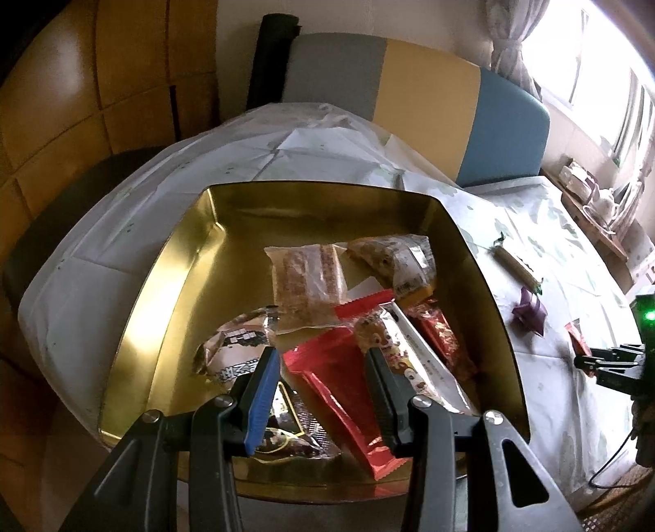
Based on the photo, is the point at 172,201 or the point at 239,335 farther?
the point at 172,201

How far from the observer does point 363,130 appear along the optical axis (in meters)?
0.701

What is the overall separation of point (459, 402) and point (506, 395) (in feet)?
0.125

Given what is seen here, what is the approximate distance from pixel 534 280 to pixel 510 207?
0.622 m

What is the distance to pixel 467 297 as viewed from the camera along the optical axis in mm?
205

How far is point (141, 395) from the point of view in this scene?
141mm

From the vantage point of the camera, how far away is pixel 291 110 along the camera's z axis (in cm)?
71.0

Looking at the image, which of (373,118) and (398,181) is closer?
(398,181)

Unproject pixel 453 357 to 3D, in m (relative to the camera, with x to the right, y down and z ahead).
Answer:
(0.105, 0.056, 0.176)

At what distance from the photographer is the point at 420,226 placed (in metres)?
0.289

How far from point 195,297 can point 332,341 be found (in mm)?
135

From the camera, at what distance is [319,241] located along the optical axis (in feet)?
0.894

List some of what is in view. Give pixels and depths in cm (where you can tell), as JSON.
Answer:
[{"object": "cushioned bench", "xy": [430, 102], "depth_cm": 67.3}, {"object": "gold tin box", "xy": [172, 262], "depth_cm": 20.1}, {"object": "red wrapper", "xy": [344, 388], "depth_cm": 15.9}, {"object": "clear cereal bar pack", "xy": [307, 282]}, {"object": "teapot", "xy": [605, 204]}]

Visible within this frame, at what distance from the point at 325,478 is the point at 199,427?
119 mm

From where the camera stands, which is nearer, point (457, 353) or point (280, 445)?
point (280, 445)

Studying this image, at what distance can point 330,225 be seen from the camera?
0.291m

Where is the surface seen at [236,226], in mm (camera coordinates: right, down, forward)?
(-102, -72, 282)

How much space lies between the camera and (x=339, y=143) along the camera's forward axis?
0.518 meters
